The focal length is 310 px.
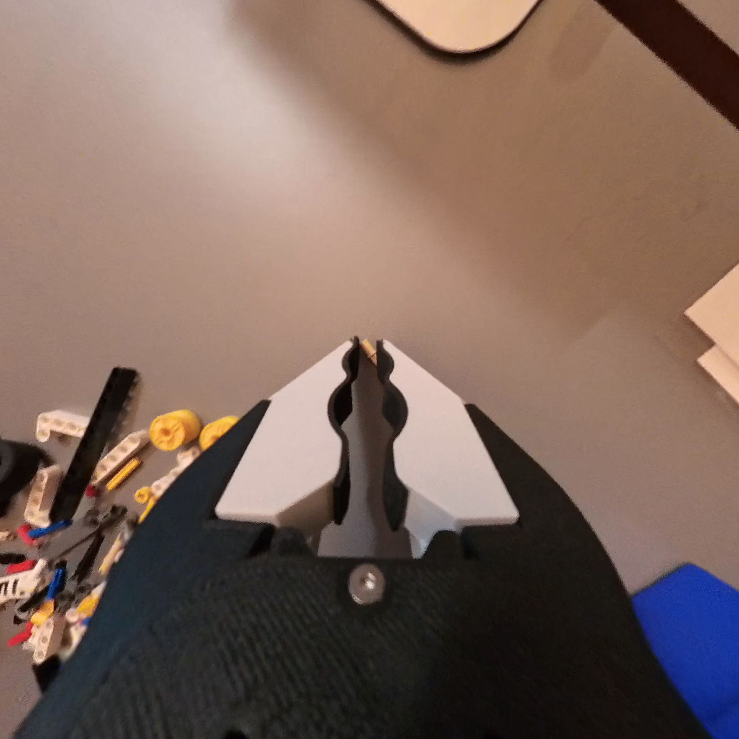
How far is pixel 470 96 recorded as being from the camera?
0.14 metres

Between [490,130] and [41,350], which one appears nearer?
[490,130]

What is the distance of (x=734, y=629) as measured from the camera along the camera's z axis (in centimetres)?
12.3

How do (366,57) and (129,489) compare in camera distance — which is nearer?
(366,57)

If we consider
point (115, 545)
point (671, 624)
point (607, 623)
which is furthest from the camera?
point (115, 545)

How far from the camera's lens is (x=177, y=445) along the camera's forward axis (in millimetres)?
154

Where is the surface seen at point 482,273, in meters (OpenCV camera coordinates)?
(0.055, -0.047, 0.151)

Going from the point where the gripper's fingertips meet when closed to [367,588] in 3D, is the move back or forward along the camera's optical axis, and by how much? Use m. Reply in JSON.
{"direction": "back", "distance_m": 0.100}

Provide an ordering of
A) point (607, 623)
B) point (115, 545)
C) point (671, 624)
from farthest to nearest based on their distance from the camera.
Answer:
point (115, 545) > point (671, 624) > point (607, 623)

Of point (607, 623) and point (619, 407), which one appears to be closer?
point (607, 623)

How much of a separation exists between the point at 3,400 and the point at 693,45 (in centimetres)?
38.4

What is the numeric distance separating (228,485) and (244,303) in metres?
0.11

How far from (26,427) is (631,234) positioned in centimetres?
33.2

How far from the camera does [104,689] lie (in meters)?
0.04

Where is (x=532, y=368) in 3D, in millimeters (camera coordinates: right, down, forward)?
(80, 0, 153)

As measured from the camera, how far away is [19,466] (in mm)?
161

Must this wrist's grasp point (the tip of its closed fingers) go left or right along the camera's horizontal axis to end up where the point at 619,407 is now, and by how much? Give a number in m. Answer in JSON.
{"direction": "right", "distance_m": 0.122}

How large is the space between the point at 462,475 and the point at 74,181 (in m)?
0.23

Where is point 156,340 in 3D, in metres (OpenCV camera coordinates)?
(-0.114, -0.016, 0.166)

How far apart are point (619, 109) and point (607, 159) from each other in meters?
0.02

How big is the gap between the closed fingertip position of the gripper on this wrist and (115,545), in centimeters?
17.9

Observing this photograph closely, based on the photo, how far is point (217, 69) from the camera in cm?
15.1

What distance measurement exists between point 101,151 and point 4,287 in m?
0.09

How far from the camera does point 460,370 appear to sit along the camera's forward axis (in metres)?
0.16

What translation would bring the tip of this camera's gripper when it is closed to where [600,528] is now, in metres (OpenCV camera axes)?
(0.117, 0.095, 0.004)

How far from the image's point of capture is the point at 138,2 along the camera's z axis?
0.494 ft

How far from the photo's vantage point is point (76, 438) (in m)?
0.17
